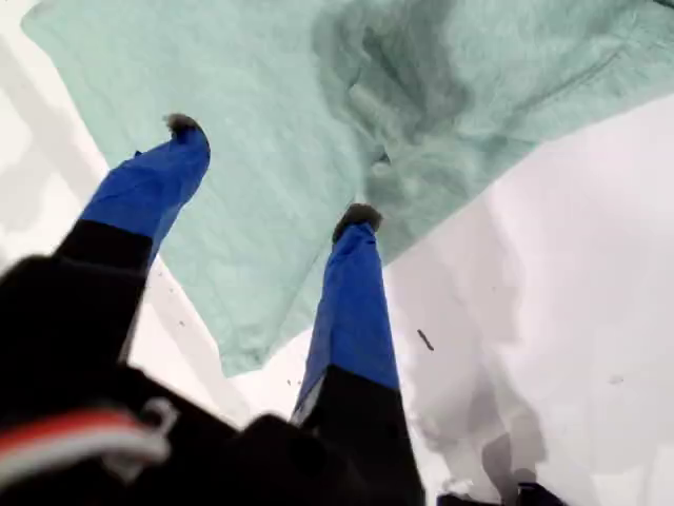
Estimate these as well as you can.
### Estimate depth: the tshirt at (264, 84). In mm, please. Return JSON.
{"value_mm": 282}

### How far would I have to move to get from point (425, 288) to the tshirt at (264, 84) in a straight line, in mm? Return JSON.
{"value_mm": 147}

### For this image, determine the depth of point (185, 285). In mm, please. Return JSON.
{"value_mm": 377}

